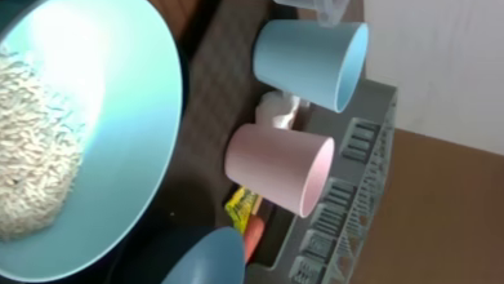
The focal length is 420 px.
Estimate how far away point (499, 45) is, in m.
0.657
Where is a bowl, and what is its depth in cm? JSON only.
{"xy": [89, 25], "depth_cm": 18.8}
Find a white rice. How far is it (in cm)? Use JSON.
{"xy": [17, 145], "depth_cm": 16.9}
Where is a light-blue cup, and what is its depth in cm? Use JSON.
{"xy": [310, 56], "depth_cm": 34.1}
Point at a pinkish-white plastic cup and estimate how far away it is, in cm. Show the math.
Position in the image: (279, 159)
Edges: (265, 197), (287, 131)
Size in the image = √((287 − 265)² + (197 − 131)²) = 70 px
Actual size ≈ 6.2 cm
Depth = focal length × actual size / size in the image = 420 × 6.2 / 70 = 37.2 cm
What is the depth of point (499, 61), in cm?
69.0
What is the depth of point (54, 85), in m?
0.194
